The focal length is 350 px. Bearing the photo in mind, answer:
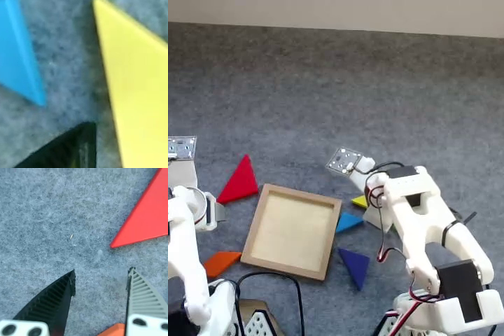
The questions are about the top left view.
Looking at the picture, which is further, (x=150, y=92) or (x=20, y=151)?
(x=20, y=151)

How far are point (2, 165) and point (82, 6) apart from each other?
0.062 meters

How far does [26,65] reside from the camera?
0.330ft

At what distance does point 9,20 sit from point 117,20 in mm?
29

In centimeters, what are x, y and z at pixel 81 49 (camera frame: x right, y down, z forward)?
(-0.1, -1.0, 10.8)

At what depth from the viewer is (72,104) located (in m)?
0.115

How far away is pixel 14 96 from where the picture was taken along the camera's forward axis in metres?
0.115

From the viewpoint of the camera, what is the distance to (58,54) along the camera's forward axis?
109 millimetres

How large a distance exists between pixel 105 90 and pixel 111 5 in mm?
28

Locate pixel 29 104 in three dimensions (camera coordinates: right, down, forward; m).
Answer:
(-0.017, 0.006, 0.116)

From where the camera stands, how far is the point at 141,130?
0.107 metres

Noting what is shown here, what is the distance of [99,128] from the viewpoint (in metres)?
0.119

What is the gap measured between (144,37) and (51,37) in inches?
1.10

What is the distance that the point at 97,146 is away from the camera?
0.398 ft

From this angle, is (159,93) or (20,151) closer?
(159,93)

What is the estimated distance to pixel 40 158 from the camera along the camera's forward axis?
4.00 inches

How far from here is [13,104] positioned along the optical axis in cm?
11.6

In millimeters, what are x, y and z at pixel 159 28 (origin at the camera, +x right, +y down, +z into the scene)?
(23, -17, 104)
